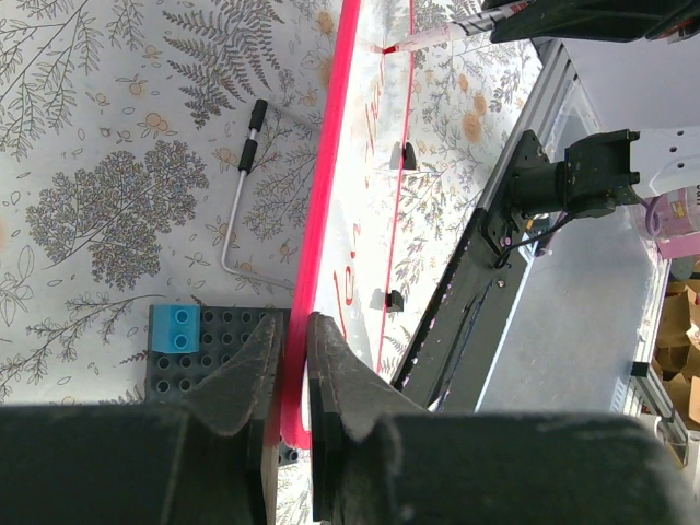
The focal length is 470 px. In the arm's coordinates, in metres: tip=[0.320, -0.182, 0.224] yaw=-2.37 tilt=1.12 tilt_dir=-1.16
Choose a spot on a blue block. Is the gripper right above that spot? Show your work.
Blue block: at (174, 317)
Spot straight below the gripper: (120, 326)
Offset right in the picture ≈ 0.028 m
Offset up in the picture ≈ 0.006 m
Picture right, in the arm's axes = (cos(yaw), sin(yaw)) = (cos(-2.37), sin(-2.37)) = (-0.717, -0.697)
Picture up, in the arm's axes = (-sin(yaw), cos(yaw)) = (0.697, -0.717)
Move = offset right × picture right + offset up × picture up = 0.028 × (-0.717, -0.697) + 0.006 × (0.697, -0.717) = (-0.016, -0.024) m
New position = tip + move = (0.320, -0.182) + (-0.016, -0.024) = (0.304, -0.206) m
Distance to move = √((-0.016)² + (-0.024)²) = 0.029 m
Lined up (within 0.02 m)? 0.029 ≥ 0.02, so no
